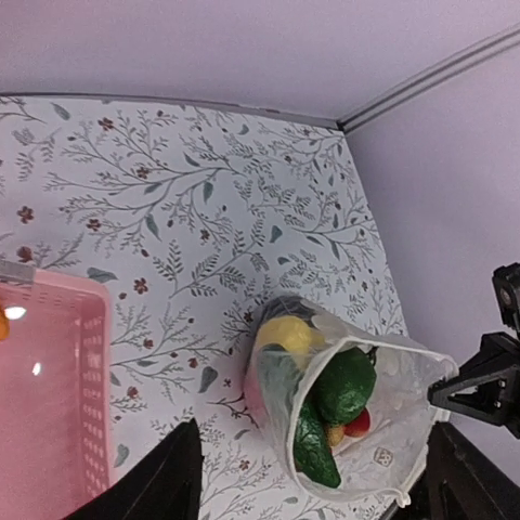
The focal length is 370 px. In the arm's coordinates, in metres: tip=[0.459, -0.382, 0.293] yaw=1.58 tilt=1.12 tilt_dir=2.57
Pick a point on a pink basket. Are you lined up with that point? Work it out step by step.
Pink basket: pixel (39, 381)
Where the gripper would land, going straight down: (91, 401)
Error right in the picture: about -0.038 m
Error up in the picture: about 0.007 m
Picture right, in the arm's axes = (cos(yaw), sin(yaw)) = (cos(1.58), sin(1.58)) = (-0.009, 1.000)
Picture up, in the arm's axes = (-sin(yaw), cos(yaw)) = (-1.000, -0.009)
Move = error right * picture right + error up * picture up = -0.038 * (-0.009, 1.000) + 0.007 * (-1.000, -0.009) = (-0.007, -0.038) m
Goal = tip + move = (0.459, -0.382) + (-0.007, -0.038) = (0.452, -0.420) m
Length of the move = sqrt((-0.007)^2 + (-0.038)^2) = 0.039 m
Lined up (within 0.02 m)? 0.039 >= 0.02, so no
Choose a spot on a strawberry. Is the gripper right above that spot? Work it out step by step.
Strawberry: pixel (356, 428)
Where the gripper would land, going straight down: (91, 401)
Error right in the picture: about 0.253 m
Error up in the picture: about -0.015 m
Picture right, in the arm's axes = (cos(yaw), sin(yaw)) = (cos(1.58), sin(1.58)) = (-0.009, 1.000)
Picture up, in the arm's axes = (-sin(yaw), cos(yaw)) = (-1.000, -0.009)
Move = error right * picture right + error up * picture up = 0.253 * (-0.009, 1.000) + (-0.015) * (-1.000, -0.009) = (0.013, 0.253) m
Goal = tip + move = (0.459, -0.382) + (0.013, 0.253) = (0.472, -0.129) m
Length of the move = sqrt(0.013^2 + 0.253^2) = 0.253 m
Lined up (within 0.02 m)? 0.253 >= 0.02, so no
